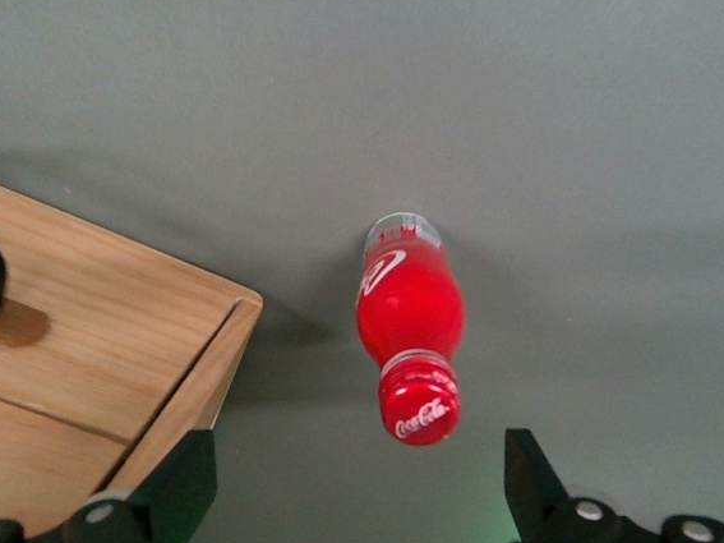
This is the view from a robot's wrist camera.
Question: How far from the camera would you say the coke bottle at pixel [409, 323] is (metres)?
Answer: 0.207

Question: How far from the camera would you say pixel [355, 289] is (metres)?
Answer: 0.346

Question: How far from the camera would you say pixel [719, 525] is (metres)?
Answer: 0.085

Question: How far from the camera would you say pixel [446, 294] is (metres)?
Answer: 0.223

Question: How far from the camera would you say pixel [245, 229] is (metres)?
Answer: 0.332

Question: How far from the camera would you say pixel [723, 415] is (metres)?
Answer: 0.380

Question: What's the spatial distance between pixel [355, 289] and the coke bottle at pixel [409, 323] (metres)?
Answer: 0.142

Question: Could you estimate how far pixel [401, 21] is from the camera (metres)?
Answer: 0.285

